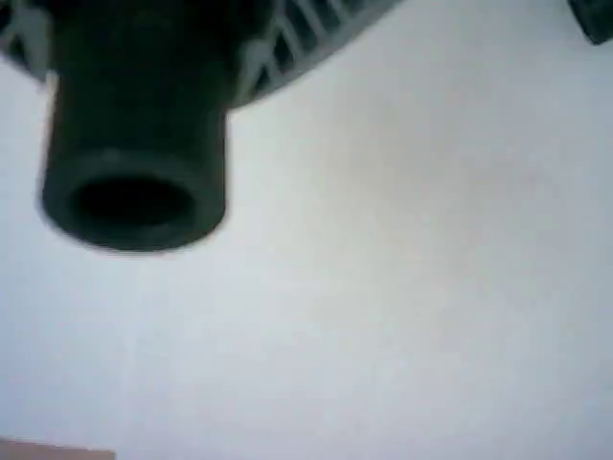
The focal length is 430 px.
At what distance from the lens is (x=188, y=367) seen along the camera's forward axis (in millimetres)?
253

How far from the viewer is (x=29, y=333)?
0.26m

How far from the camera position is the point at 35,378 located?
0.805 ft

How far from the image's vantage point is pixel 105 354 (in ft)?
0.84

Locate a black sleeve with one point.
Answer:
[135,168]
